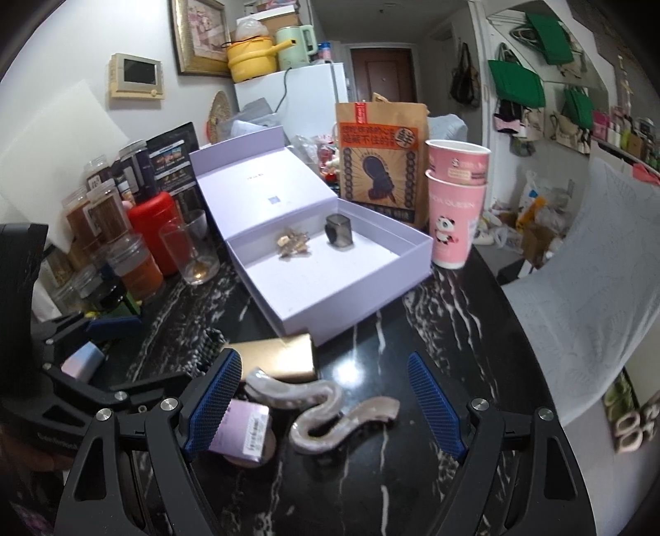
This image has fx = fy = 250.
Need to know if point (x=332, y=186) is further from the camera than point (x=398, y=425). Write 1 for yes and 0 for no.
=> 1
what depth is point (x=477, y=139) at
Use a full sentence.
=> The distance between the lens and point (x=477, y=139) is 162.0 cm.
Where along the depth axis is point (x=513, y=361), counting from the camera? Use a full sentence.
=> From the viewpoint of this photo, point (x=513, y=361) is 20.9 cm away.
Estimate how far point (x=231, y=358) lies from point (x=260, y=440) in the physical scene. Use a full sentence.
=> The segment joining point (x=260, y=440) and point (x=231, y=358) has a length of 10.2 cm.
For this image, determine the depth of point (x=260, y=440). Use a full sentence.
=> Measured from the camera, point (x=260, y=440) is 16.0 cm away.
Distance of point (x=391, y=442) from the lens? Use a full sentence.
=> Point (x=391, y=442) sits 17.9 cm from the camera.
